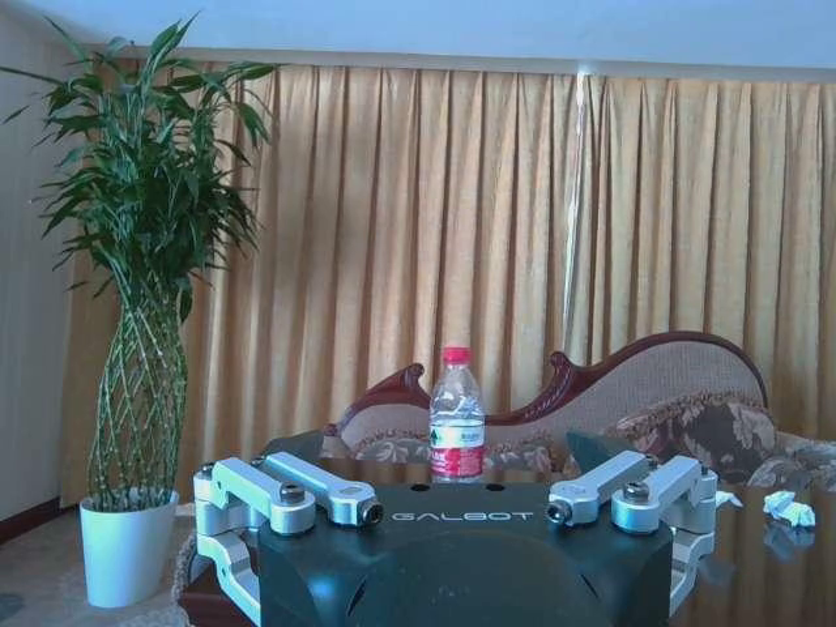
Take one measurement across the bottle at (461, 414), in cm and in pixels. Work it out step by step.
Actual size ~ 6.4 cm
Edge pixels: (430, 414), (485, 414)
Size in pixels = 485 - 430 = 55 px
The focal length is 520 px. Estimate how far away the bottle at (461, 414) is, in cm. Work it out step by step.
Depth = focal length * actual size / size in pixels = 520 * 6.4 / 55 = 60.5 cm
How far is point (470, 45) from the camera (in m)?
2.272
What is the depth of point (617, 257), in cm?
257.0
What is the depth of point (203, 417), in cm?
257.7
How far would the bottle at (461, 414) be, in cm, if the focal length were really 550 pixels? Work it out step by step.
Depth = focal length * actual size / size in pixels = 550 * 6.4 / 55 = 64.0 cm
